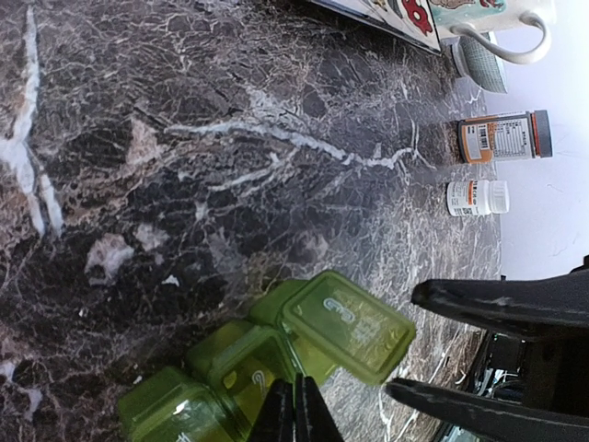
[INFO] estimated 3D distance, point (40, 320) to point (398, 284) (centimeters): 20
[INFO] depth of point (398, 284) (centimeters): 20
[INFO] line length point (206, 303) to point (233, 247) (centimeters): 2
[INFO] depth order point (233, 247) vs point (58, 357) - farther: point (233, 247)
